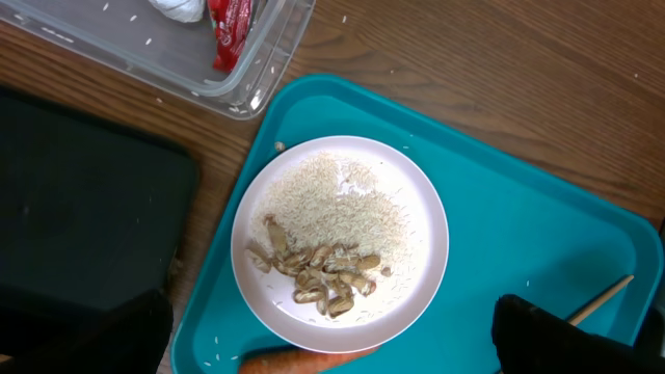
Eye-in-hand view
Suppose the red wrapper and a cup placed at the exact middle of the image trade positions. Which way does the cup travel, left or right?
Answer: Left
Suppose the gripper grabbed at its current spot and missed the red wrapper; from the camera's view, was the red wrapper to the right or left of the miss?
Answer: Left
